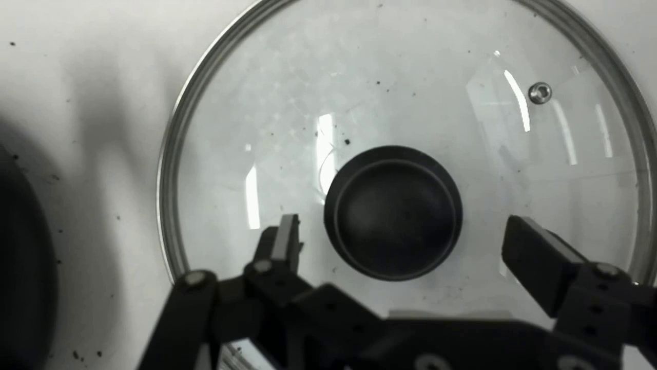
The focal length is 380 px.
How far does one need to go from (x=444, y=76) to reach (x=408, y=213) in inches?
3.30

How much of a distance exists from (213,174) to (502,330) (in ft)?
0.532

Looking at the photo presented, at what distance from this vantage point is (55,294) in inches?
8.36

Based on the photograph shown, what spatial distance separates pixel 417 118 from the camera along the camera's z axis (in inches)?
7.42

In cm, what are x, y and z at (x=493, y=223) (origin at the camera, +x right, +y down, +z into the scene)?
(8.0, 1.9, 18.4)

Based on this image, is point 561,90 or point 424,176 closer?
point 424,176

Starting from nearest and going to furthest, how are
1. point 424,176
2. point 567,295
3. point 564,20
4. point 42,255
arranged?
point 567,295 → point 424,176 → point 564,20 → point 42,255

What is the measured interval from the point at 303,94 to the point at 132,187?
0.376ft

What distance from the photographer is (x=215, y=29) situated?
0.675 ft

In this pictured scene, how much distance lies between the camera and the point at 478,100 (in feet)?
0.601

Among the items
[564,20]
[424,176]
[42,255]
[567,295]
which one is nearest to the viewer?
[567,295]

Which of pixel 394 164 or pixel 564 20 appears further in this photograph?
pixel 564 20

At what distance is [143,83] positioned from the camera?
214 mm

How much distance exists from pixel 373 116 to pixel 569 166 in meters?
0.095

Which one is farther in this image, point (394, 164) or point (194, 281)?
point (394, 164)

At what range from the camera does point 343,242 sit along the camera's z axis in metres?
0.143

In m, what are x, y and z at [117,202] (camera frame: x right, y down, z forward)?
(-0.124, 0.010, 0.221)

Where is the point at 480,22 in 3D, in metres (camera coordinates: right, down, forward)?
(0.073, -0.078, 0.181)

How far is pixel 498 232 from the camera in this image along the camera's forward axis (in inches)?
7.24

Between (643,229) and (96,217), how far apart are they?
0.939ft

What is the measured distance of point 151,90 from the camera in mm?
214

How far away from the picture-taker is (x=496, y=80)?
181mm
